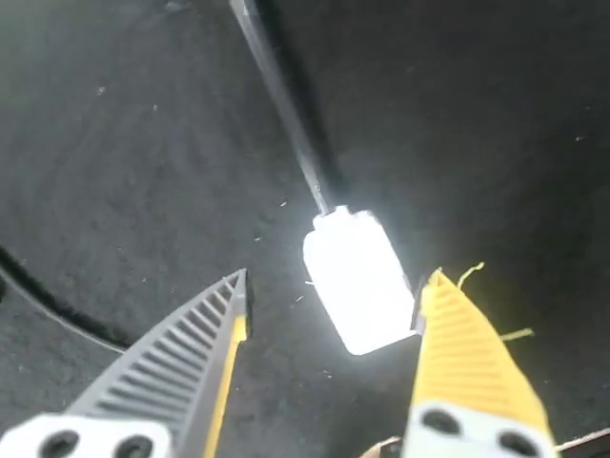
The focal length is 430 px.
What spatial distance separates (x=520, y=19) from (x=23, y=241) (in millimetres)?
199

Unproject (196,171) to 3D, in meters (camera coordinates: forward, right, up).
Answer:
(0.163, -0.036, 0.019)

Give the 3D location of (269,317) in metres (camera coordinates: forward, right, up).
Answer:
(0.185, -0.010, -0.040)

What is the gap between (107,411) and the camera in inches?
3.04

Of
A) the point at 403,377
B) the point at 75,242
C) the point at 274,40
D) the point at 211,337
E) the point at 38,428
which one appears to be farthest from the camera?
the point at 403,377

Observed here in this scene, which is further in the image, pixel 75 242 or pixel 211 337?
pixel 75 242

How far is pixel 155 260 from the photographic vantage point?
17.6cm

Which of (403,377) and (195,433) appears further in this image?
(403,377)

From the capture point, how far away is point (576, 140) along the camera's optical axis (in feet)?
0.517

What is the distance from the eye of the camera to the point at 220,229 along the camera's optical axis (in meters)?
0.171

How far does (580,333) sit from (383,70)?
14.2cm

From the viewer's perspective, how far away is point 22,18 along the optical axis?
5.67 inches

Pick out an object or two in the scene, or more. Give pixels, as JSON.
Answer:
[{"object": "white socket block", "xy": [355, 286]}, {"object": "black cable", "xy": [286, 105]}]

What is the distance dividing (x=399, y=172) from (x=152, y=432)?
12.4cm

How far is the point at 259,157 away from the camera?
16.1cm

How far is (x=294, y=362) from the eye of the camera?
7.61 inches

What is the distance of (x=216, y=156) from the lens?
16.1 cm

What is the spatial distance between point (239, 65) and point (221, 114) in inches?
0.71
